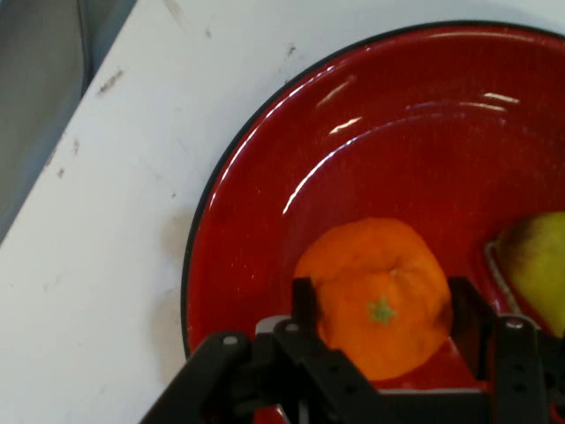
How much farther into the scene does the spot at (165,13) lie than the orange mandarin at (380,296)? My estimate is 13.2 cm.
Between the spot at (466,85) and the orange mandarin at (380,296), how far is it? Estimated: 13.9 cm.
Does the spot at (251,41) or the spot at (359,49) sit farther from the camera? The farther one is the spot at (251,41).
Work out how far the spot at (128,404) is from the camera's viewpoint. The spot at (128,404) sits about 27.5 cm away.
What's the camera depth reading for the spot at (240,152)? Roughly 25.2 cm.
